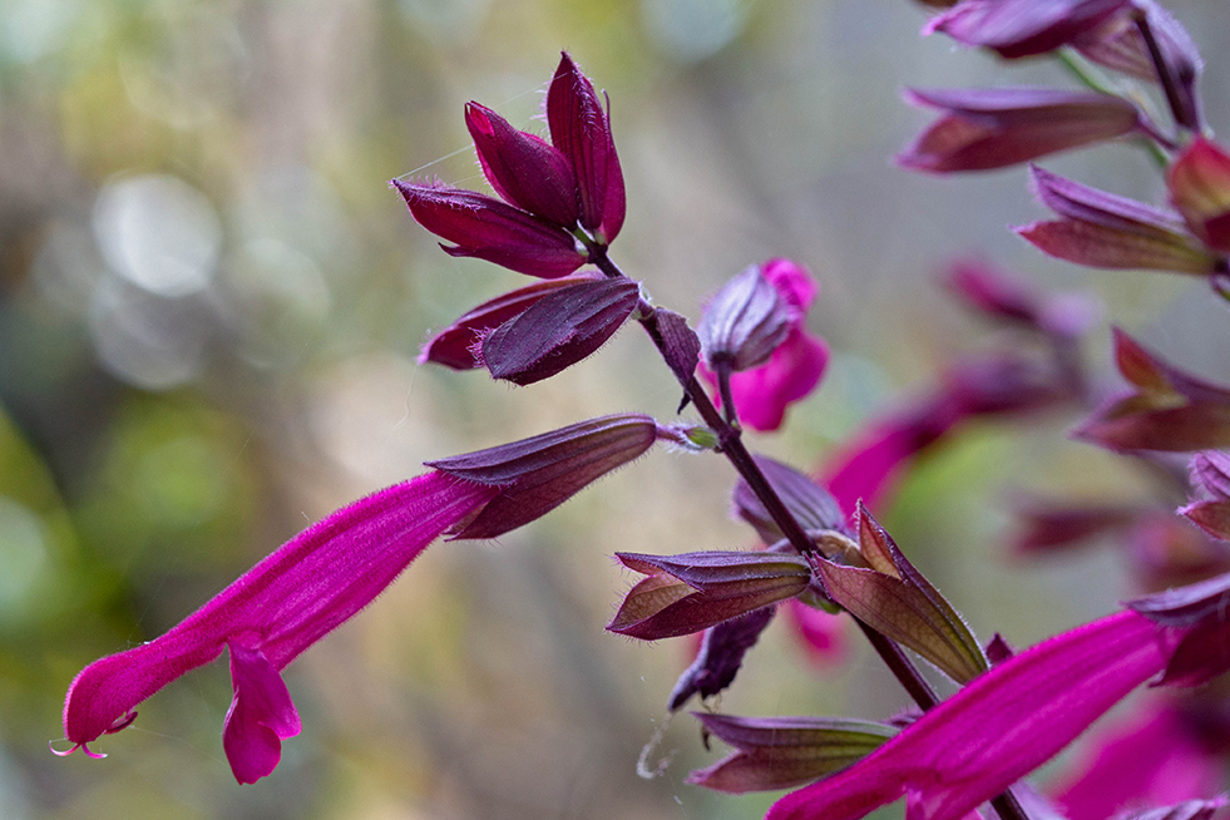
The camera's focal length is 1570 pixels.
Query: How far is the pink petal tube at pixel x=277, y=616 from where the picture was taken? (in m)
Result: Close to 0.092 meters.
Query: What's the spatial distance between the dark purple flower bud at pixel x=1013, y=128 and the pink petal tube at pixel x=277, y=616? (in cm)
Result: Around 5.7 centimeters, point to point.
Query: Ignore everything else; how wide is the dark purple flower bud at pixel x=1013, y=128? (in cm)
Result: 0.5 centimeters, roughly.
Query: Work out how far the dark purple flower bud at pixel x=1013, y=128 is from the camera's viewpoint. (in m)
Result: Roughly 0.104 meters from the viewpoint.
